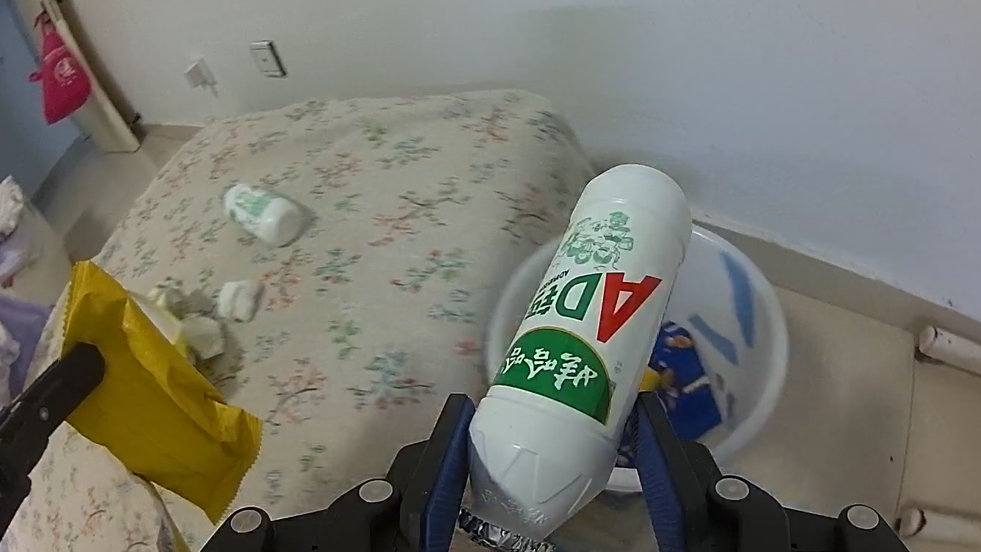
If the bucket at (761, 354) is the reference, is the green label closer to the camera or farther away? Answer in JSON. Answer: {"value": "closer"}
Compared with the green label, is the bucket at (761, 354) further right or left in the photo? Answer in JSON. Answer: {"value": "right"}
